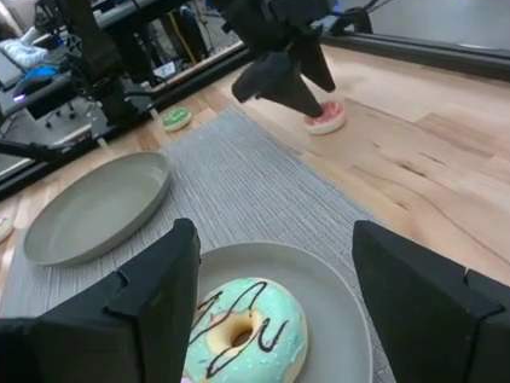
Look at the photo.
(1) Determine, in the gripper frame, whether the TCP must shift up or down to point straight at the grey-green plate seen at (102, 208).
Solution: down
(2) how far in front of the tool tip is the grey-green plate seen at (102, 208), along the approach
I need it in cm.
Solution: 34.6
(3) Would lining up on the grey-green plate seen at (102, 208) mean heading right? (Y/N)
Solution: N.
